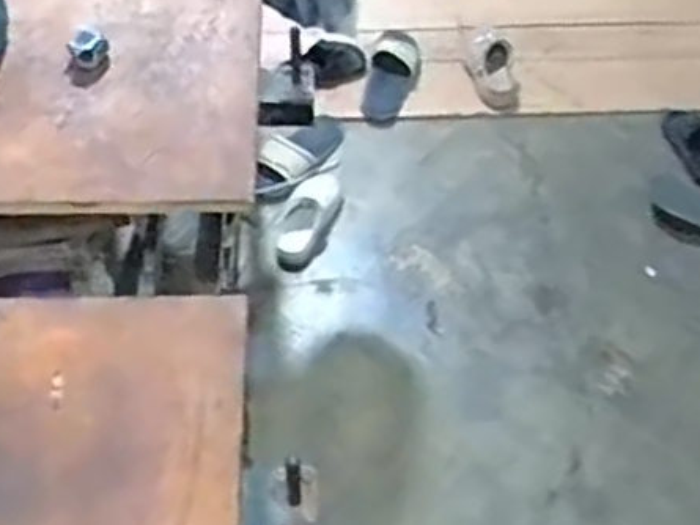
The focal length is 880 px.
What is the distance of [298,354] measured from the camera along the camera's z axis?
6.126ft

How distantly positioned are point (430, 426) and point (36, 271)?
825 mm

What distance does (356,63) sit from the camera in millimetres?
2286

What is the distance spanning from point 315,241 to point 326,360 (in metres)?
0.272

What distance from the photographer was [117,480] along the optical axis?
0.730 m

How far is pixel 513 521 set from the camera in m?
1.590

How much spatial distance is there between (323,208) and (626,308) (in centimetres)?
69.6

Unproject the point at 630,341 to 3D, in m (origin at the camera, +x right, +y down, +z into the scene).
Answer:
(0.592, 0.168, 1.839)

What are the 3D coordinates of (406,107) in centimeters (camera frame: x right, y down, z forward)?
(15.2, -41.5, 234.3)

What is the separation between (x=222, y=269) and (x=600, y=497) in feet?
2.878

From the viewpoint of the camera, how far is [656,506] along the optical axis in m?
1.598

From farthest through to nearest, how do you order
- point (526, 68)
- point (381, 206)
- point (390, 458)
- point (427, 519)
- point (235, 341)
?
point (526, 68)
point (381, 206)
point (390, 458)
point (427, 519)
point (235, 341)

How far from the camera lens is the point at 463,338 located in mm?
1909

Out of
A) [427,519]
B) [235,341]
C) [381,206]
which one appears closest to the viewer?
[235,341]

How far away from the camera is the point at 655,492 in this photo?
161.4 cm

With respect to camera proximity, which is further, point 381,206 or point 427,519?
point 381,206

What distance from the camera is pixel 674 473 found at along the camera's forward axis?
5.387ft

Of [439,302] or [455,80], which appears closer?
[439,302]

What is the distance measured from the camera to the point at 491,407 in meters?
1.753

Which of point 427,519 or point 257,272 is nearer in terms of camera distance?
point 427,519

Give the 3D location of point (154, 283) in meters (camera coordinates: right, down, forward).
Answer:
(-0.364, 0.040, 1.645)

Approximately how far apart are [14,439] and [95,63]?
1.435 feet

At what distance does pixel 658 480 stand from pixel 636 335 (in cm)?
33.3
